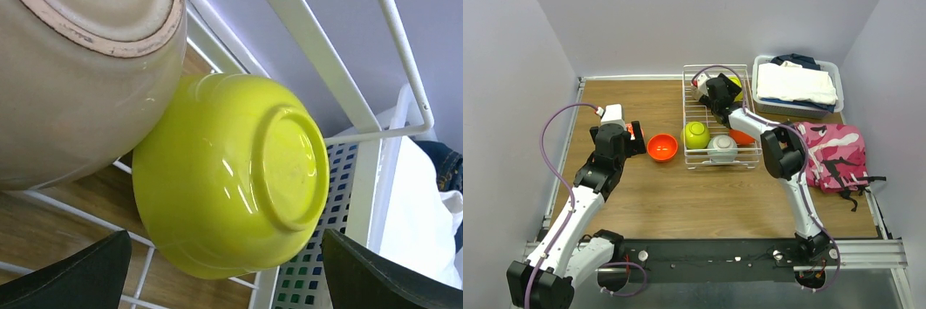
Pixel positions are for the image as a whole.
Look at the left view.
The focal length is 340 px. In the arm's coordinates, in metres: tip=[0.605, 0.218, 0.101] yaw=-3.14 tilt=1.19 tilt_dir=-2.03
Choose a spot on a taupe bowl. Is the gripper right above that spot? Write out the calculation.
Taupe bowl: pixel (61, 77)
Going straight down, the gripper lands at: (223, 237)
Error right in the picture ≈ -0.076 m
Error up in the picture ≈ 0.042 m
Picture right, in the arm's axes = (cos(yaw), sin(yaw)) = (cos(-3.14), sin(-3.14)) = (-1.000, -0.002)
Picture up, in the arm's axes = (-sin(yaw), cos(yaw)) = (0.002, -1.000)
Move = error right × picture right + error up × picture up = -0.076 × (-1.000, -0.002) + 0.042 × (0.002, -1.000) = (0.076, -0.042) m
Target = tip + move = (0.605, 0.218) + (0.076, -0.042) = (0.681, 0.176) m
Length of the move = √(0.076² + (-0.042)²) = 0.087 m
Lined up (within 0.02 m)? 0.087 ≥ 0.02, so no
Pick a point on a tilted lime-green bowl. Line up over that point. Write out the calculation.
Tilted lime-green bowl: pixel (235, 173)
Going straight down, the gripper lands at: (223, 237)
Error right in the picture ≈ -0.006 m (measured in the arm's xy plane; from this camera angle, the point appears right of the landing spot)
Error up in the picture ≈ 0.026 m
Picture right, in the arm's axes = (cos(yaw), sin(yaw)) = (cos(-3.14), sin(-3.14)) = (-1.000, -0.002)
Picture up, in the arm's axes = (-sin(yaw), cos(yaw)) = (0.002, -1.000)
Move = error right × picture right + error up × picture up = -0.006 × (-1.000, -0.002) + 0.026 × (0.002, -1.000) = (0.006, -0.026) m
Target = tip + move = (0.605, 0.218) + (0.006, -0.026) = (0.611, 0.192) m
Length of the move = √(0.006² + (-0.026)²) = 0.027 m
Lined up already (within 0.02 m)? 0.027 ≥ 0.02, so no
